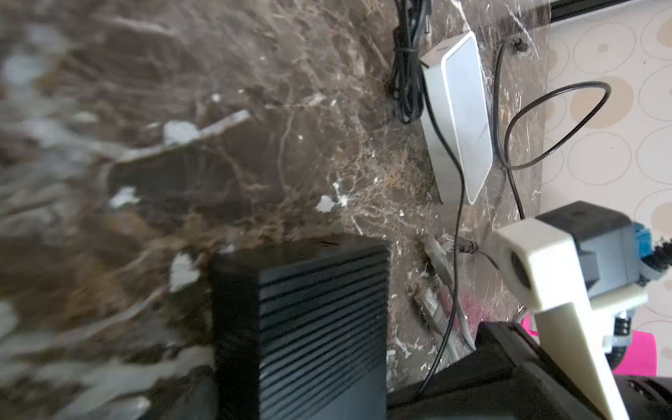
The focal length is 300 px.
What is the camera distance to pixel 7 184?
0.070m

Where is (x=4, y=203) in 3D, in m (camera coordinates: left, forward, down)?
(0.070, 0.070, -0.001)

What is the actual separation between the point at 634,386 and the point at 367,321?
15.8cm

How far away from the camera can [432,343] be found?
0.752 feet

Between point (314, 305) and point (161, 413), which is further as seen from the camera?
point (314, 305)

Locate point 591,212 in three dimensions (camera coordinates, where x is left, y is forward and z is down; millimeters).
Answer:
(-110, 120, 1)

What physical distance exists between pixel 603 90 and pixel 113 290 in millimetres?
827

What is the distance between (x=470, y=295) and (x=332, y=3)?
0.262m

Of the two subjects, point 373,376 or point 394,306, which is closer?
point 373,376

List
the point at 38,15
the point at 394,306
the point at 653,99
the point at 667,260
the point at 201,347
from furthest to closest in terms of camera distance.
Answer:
the point at 653,99
the point at 394,306
the point at 667,260
the point at 201,347
the point at 38,15

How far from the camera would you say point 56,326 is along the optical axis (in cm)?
7.7

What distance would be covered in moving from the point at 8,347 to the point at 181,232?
0.040 metres

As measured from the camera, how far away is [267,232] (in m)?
0.117

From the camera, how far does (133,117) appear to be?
86mm

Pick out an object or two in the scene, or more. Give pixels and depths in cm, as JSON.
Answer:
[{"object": "white box", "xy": [462, 113], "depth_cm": 20.0}, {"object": "switch", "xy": [304, 338], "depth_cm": 9.6}]

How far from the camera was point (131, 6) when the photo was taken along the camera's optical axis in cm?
8.4

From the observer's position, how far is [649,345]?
16.14 inches

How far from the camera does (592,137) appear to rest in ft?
1.911
